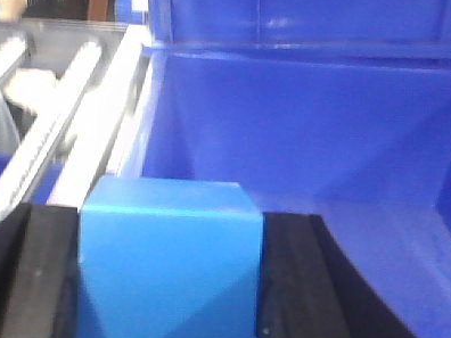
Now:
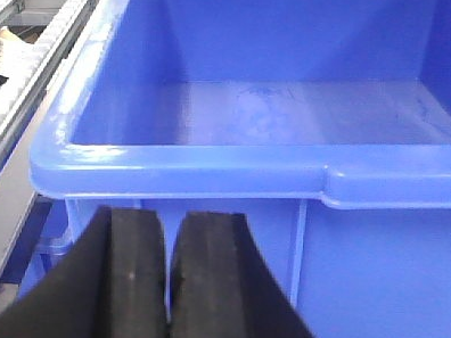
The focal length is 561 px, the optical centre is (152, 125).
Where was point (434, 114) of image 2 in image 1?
[448, 259]
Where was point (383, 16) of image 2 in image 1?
[402, 144]
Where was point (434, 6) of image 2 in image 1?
out of view
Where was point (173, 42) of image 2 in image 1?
[184, 149]
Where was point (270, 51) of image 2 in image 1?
[283, 166]
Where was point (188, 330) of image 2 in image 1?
on the gripper
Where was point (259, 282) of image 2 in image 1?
on the gripper
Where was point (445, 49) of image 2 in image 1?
out of view
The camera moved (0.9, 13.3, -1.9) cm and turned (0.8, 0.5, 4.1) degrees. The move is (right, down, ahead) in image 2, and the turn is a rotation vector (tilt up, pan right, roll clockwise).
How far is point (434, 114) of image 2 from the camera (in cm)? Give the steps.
Same point in image 1: (448, 259)
Lens distortion: small
With the camera's turn undone = (448, 259) rotated by (-0.8, -0.5, -4.1) degrees = (452, 245)
Disparity in y = 245 − 114 = 131 px
Pixels from centre = 245 − 125 = 120 px
Depth = (focal length × move down − pixels from centre × move ahead) ÷ disparity = (561 × 13.3 − 120 × (-1.9)) ÷ 131 = (7461.3 − (-228)) ÷ 131 = 7689.3 ÷ 131 = 58.7 cm
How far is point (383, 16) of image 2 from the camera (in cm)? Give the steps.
Same point in image 1: (402, 144)
Lens distortion: small
With the camera's turn undone = (402, 144) rotated by (-0.8, -0.5, -4.1) degrees = (397, 134)
Disparity in y = 134 − 16 = 118 px
Pixels from centre = 134 − 125 = 9 px
Depth = (focal length × move down − pixels from centre × move ahead) ÷ disparity = (561 × 13.3 − 9 × (-1.9)) ÷ 118 = (7461.3 − (-17.1)) ÷ 118 = 7478.4 ÷ 118 = 63.4 cm
